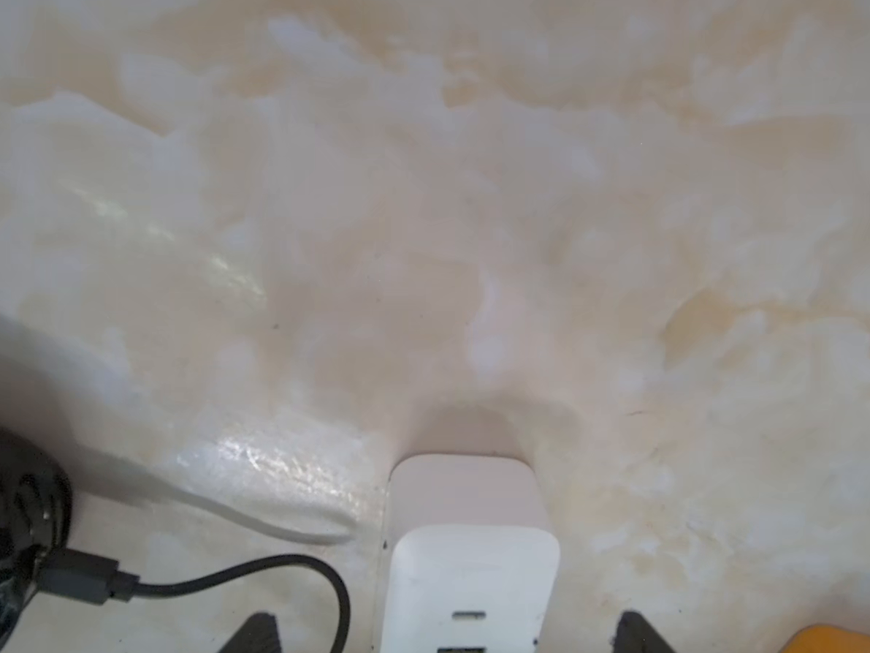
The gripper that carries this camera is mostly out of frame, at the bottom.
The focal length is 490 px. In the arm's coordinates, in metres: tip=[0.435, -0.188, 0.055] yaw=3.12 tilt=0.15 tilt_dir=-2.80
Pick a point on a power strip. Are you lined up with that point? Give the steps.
Power strip: at (475, 583)
Going straight down, the gripper lands at: (440, 584)
Error right in the image ≈ 0.007 m
Error up in the image ≈ -0.001 m
Image right, in the arm's axes = (cos(yaw), sin(yaw)) = (cos(3.12), sin(3.12)) = (-1.000, 0.022)
Image up, in the arm's axes = (-sin(yaw), cos(yaw)) = (-0.022, -1.000)
Move = error right · image right + error up · image up = 0.007 · (-1.000, 0.022) + (-0.001) · (-0.022, -1.000) = (-0.007, 0.001) m
New position = tip + move = (0.435, -0.188) + (-0.007, 0.001) = (0.428, -0.187) m
Length of the move = √((-0.007)² + 0.001²) = 0.007 m
Lined up (within 0.02 m)? 0.007 < 0.02, so yes
